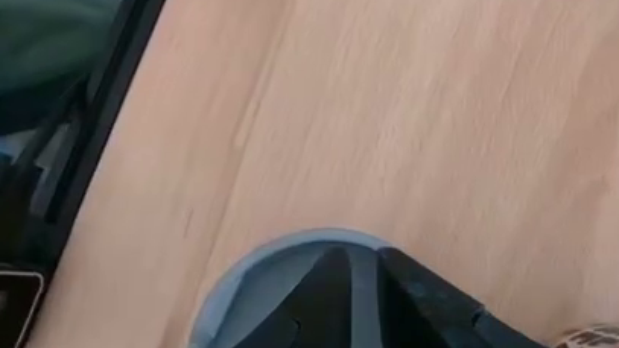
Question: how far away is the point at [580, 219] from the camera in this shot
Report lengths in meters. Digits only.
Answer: 0.17

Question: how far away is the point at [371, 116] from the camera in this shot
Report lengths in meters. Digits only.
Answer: 0.18

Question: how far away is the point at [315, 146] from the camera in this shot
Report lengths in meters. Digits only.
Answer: 0.18

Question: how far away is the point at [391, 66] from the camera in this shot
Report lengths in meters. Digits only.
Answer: 0.18

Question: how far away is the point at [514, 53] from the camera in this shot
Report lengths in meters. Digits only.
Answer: 0.18

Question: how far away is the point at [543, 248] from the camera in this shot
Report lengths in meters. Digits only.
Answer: 0.17

